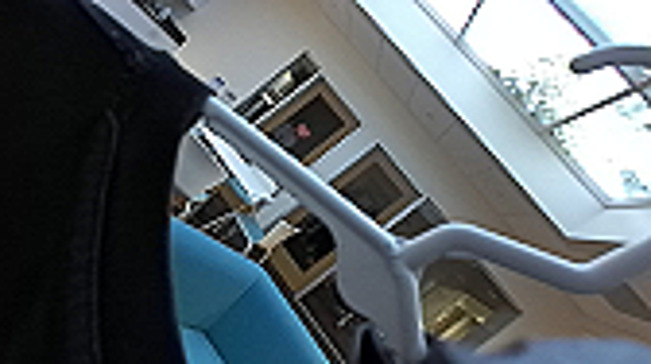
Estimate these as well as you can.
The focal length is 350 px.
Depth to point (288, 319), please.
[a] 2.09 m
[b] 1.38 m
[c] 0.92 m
[b] 1.38 m
